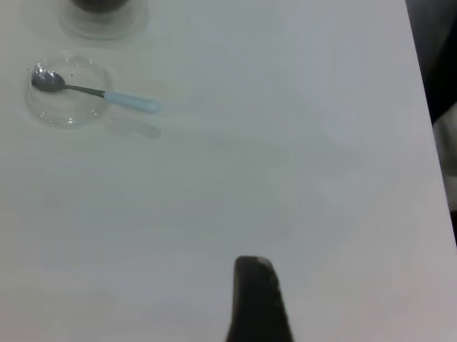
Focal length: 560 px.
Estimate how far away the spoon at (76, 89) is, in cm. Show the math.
Physical size ~ 13.0 cm
Endpoints: (31, 77), (156, 111)
Apparent size = sqrt((156 - 31)**2 + (111 - 77)**2) = 130 px
Distance = focal length * physical size / apparent size = 560 * 13.0 / 130 = 56.0 cm
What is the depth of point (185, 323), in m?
0.449
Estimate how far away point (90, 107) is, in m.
0.552
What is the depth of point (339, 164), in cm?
53.1
